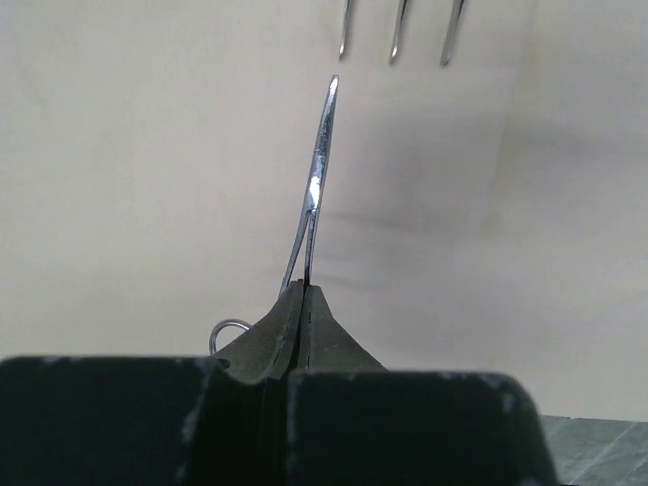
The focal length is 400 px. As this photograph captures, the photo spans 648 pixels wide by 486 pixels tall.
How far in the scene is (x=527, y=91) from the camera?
0.711ft

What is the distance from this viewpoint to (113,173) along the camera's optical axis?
0.227 m

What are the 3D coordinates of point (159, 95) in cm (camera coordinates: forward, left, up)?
(21.2, 8.8, 8.1)

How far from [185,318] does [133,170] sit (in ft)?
0.328

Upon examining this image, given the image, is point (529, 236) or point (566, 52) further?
point (529, 236)

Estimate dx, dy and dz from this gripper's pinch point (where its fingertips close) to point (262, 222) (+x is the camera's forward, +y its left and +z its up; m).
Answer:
(0.090, 0.030, 0.032)

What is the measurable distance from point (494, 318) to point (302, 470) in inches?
10.53

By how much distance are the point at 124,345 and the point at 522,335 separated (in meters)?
0.274

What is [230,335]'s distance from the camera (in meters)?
0.268

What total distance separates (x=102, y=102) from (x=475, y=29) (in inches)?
7.97

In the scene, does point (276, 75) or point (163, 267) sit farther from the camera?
point (163, 267)

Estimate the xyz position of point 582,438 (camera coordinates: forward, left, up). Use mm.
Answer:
(310, -206, -153)

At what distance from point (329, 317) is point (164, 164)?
0.537 feet

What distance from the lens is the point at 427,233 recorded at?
0.801 feet

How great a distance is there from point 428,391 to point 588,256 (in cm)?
27.4

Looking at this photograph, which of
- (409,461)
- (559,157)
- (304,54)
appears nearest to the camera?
(409,461)

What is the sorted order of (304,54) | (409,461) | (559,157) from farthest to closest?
(559,157) > (304,54) > (409,461)

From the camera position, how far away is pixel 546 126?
8.79 inches

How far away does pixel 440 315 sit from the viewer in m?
0.265

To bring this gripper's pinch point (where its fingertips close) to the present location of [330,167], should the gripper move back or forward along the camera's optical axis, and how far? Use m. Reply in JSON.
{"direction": "forward", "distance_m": 0.080}

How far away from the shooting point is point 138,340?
26.7 cm

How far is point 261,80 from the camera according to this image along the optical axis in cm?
21.1

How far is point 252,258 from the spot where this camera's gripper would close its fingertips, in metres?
0.106

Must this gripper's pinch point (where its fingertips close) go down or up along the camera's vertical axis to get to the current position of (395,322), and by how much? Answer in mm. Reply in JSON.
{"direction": "down", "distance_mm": 34}

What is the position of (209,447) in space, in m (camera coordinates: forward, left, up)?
(0.038, 0.011, -0.019)

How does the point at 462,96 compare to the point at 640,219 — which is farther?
the point at 640,219

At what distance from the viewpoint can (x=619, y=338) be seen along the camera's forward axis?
0.276 meters
